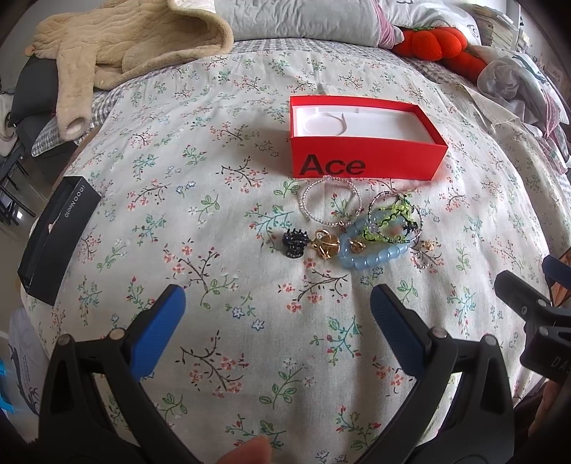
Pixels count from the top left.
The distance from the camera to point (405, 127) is 22 centimetres.
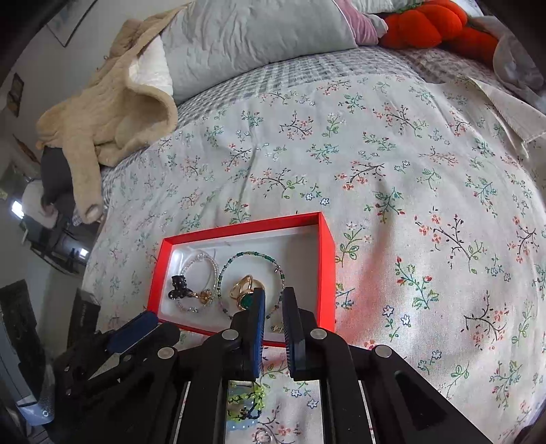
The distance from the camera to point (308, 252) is 15 centimetres.
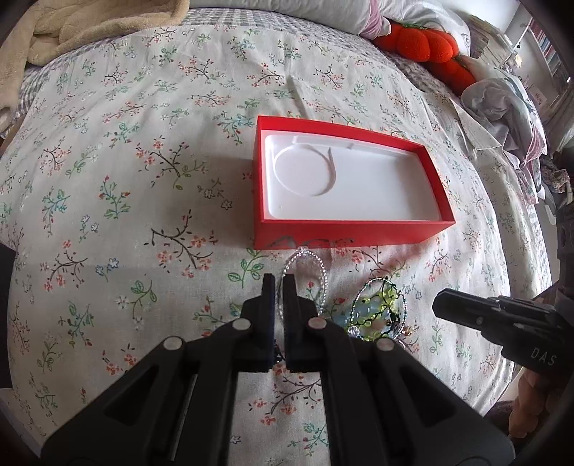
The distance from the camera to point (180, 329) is 14 centimetres.
